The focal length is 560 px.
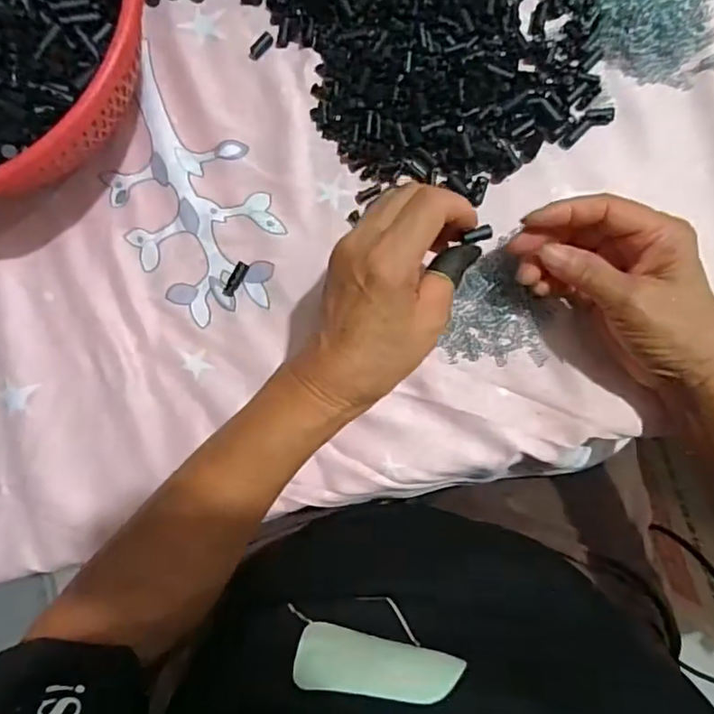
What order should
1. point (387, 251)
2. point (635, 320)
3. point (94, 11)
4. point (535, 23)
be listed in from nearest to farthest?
point (387, 251) < point (635, 320) < point (94, 11) < point (535, 23)

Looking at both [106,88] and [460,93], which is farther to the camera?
[460,93]

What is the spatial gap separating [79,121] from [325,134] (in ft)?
0.535

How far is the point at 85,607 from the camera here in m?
0.296

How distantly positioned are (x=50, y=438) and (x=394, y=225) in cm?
29.9

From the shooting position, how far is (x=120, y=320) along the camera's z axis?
1.363 ft

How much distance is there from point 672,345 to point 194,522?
0.279m

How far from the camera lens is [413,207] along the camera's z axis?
291 millimetres

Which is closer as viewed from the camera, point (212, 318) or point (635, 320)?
point (635, 320)

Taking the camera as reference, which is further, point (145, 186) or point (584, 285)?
point (145, 186)

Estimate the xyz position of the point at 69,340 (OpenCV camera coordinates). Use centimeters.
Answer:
(-21.7, -1.2, 41.8)

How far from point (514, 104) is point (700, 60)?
12.3 cm

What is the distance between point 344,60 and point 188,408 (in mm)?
274

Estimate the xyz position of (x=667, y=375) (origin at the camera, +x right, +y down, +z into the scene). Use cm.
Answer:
(17.9, 1.0, 32.9)

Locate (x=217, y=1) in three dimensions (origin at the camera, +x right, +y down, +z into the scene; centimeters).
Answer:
(-10.8, -27.3, 43.3)

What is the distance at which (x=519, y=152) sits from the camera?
0.391 metres

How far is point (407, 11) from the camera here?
399 mm

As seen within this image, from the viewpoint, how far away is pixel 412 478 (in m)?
0.379

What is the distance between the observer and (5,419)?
413mm

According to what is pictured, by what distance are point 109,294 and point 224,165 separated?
12.9cm

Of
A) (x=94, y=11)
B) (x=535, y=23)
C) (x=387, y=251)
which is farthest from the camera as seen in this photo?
(x=535, y=23)

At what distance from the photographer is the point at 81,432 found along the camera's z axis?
0.405m

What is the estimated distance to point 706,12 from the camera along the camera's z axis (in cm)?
38.1
